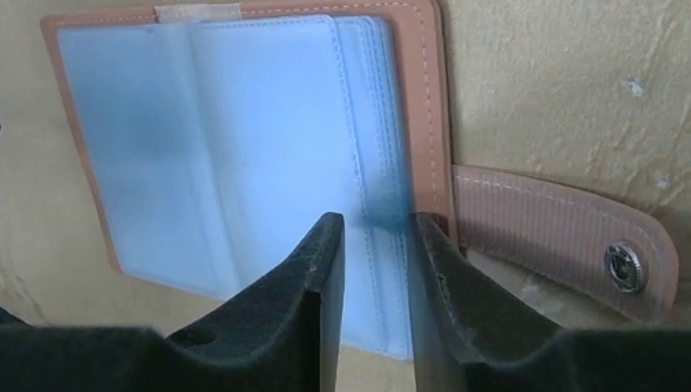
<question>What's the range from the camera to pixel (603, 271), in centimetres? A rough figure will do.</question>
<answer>12 cm</answer>
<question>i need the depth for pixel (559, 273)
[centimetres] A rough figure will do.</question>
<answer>13 cm</answer>
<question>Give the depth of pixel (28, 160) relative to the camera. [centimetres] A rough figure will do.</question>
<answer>30 cm</answer>
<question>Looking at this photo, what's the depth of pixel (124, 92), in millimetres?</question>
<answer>215 mm</answer>
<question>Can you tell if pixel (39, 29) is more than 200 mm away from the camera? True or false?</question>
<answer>true</answer>
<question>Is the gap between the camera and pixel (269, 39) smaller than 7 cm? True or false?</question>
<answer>false</answer>
